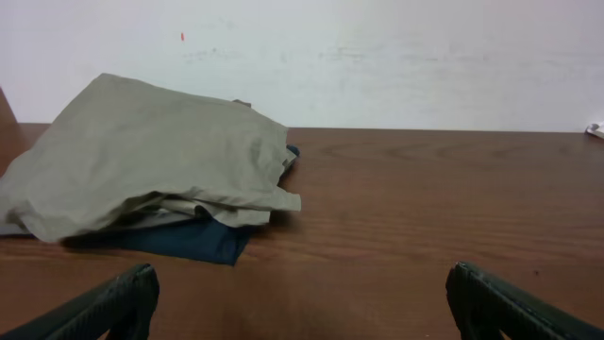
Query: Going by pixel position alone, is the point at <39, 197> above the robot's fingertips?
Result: Yes.
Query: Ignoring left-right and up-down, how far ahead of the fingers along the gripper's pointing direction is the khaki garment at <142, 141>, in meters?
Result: About 0.255 meters along the axis.
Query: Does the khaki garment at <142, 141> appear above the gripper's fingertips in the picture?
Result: Yes.
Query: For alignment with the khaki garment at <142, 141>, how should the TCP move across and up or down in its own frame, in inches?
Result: Move 7.3 inches to the left and 2.0 inches down.
